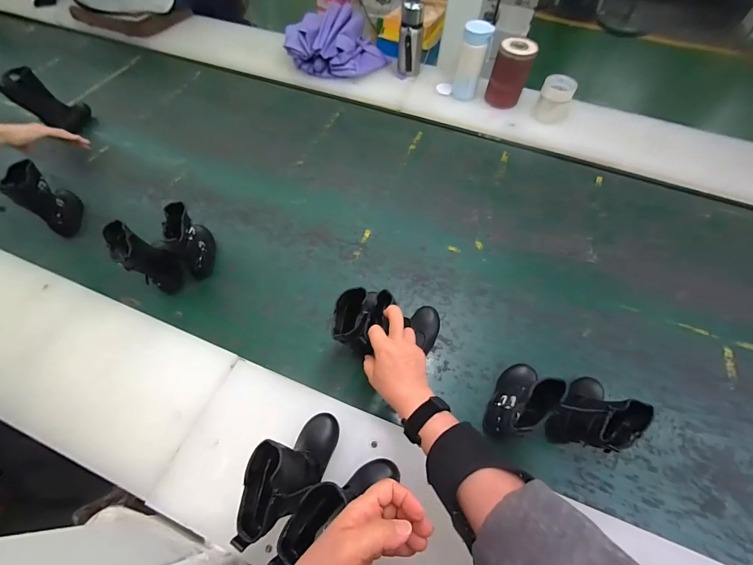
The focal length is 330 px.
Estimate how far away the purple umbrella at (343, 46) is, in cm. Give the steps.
Edge pixels: (286, 50), (381, 50)
Real size ≈ 30.3 cm
Size in the image = 381 - 286 = 95 px
Distance from the camera = focal length * real size / size in the image = 330 * 30.3 / 95 = 105.3 cm
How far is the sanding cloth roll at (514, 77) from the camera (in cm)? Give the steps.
Edge pixels: (523, 37), (499, 109)
Real size ≈ 21.6 cm
Size in the image = sqrt((523 - 499)^2 + (109 - 37)^2) = 76 px
Distance from the camera = focal length * real size / size in the image = 330 * 21.6 / 76 = 93.8 cm
